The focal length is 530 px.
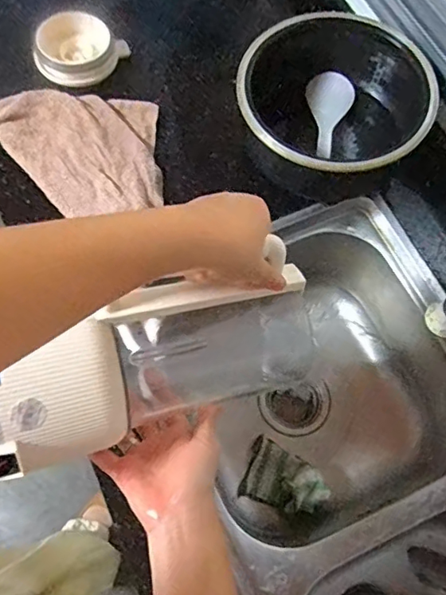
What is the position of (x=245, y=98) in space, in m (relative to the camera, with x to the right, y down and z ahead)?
(0.027, -0.237, 0.642)

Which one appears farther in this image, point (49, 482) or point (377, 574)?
point (49, 482)

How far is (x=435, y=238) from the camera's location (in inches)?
28.69

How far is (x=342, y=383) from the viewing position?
81.6 centimetres

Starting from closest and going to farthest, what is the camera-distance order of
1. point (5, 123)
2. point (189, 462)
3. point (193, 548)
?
point (193, 548) → point (189, 462) → point (5, 123)

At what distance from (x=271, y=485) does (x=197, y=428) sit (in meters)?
0.335

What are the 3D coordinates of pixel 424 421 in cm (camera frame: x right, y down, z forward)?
(28.7, 17.6, 75.2)

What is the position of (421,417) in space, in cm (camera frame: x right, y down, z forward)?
(28.4, 17.1, 75.8)

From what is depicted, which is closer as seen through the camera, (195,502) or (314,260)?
(195,502)

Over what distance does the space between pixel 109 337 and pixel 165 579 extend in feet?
0.624

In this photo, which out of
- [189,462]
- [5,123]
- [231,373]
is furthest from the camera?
[5,123]

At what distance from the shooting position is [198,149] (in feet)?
2.558

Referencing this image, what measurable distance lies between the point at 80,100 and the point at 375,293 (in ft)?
1.695

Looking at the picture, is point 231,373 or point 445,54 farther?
point 445,54

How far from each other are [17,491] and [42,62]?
103.0 centimetres

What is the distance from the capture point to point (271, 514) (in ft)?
2.412

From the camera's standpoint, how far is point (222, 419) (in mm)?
786

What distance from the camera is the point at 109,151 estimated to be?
745 millimetres

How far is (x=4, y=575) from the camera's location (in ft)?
1.982

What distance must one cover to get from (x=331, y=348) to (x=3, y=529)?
3.110 feet

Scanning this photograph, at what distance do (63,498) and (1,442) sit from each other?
103.6cm

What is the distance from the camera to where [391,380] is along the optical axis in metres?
0.795

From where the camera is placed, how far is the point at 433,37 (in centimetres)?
68.8
